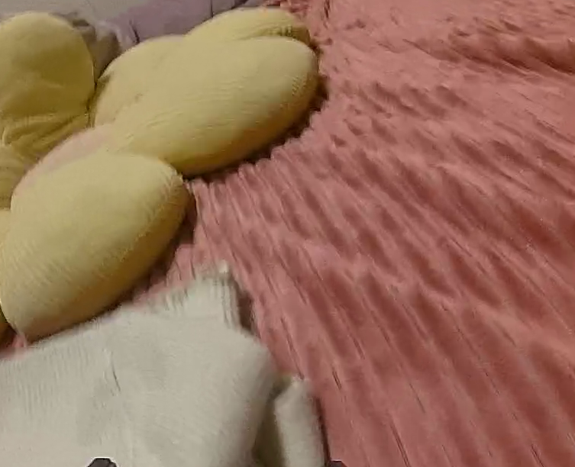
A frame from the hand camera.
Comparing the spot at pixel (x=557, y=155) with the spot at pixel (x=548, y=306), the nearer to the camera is the spot at pixel (x=548, y=306).
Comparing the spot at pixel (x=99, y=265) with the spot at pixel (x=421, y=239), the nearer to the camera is the spot at pixel (x=421, y=239).
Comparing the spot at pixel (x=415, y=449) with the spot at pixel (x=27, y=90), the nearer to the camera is the spot at pixel (x=415, y=449).
